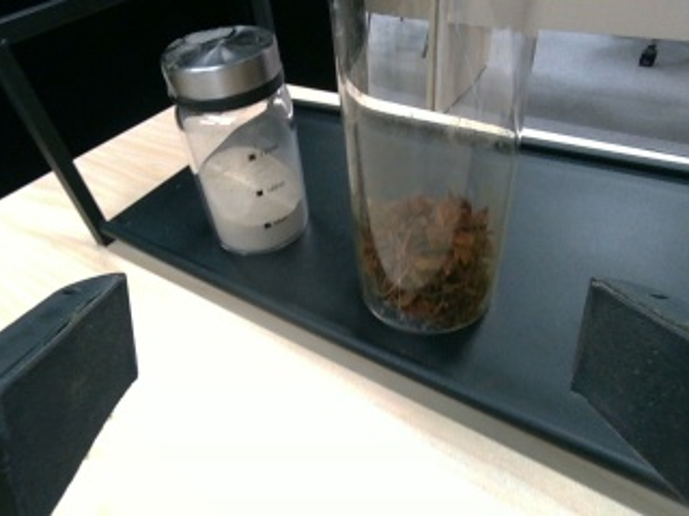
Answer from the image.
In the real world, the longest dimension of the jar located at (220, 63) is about 115 mm.
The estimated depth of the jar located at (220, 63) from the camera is 202 mm.
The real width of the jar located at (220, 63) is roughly 54 mm.
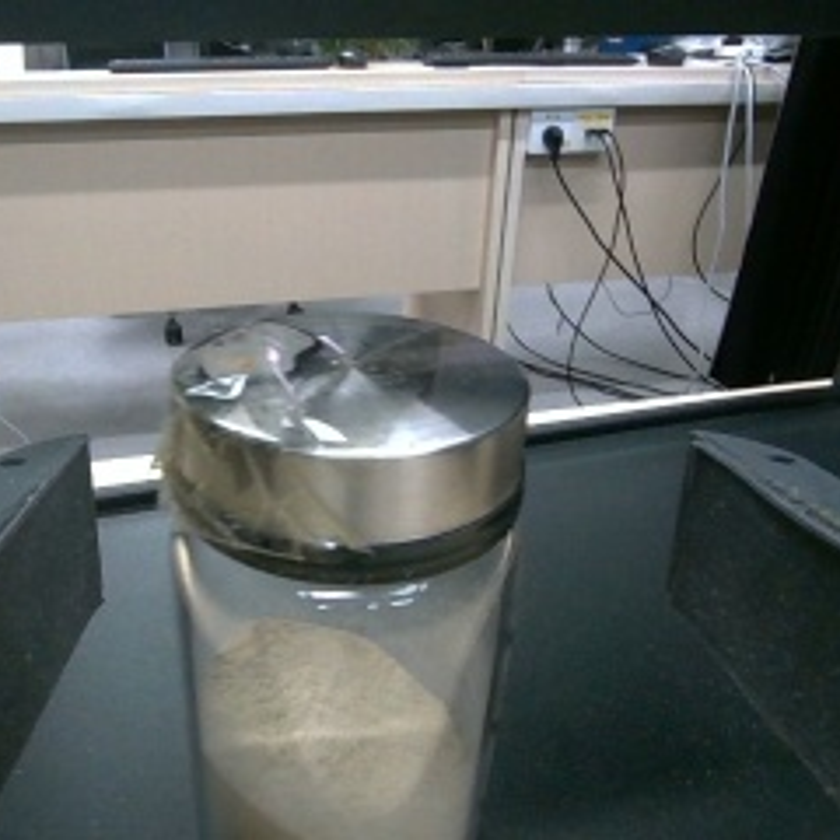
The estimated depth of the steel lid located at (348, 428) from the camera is 99 mm.
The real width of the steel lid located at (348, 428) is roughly 50 mm.
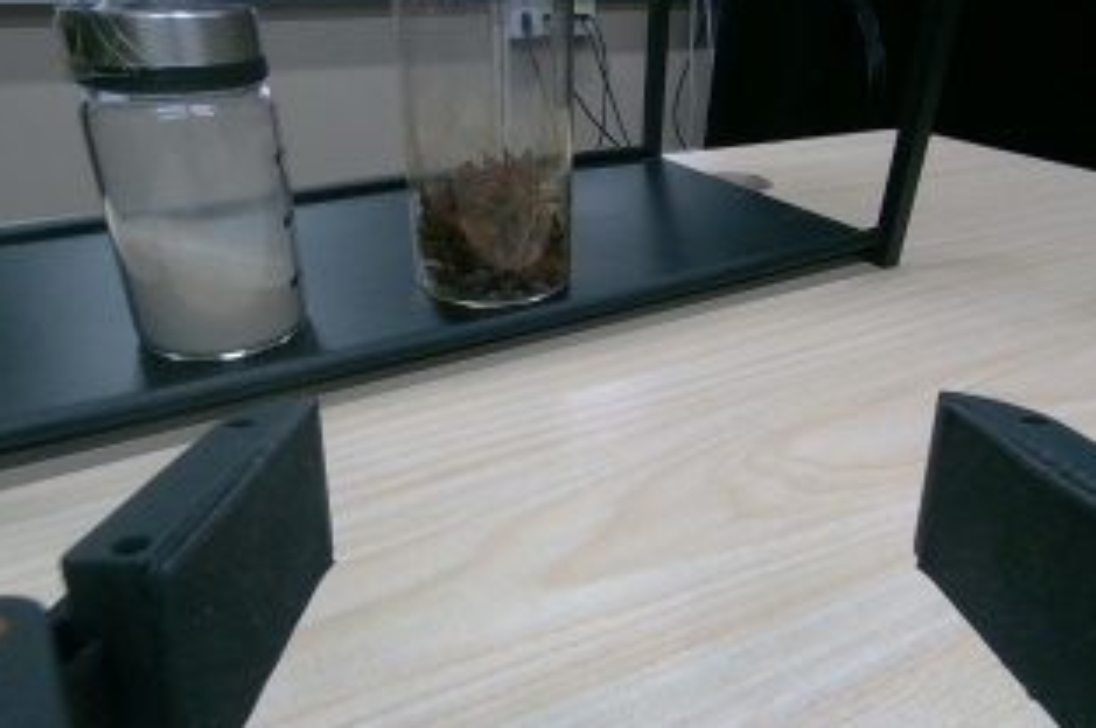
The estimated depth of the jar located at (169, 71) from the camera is 214 mm.
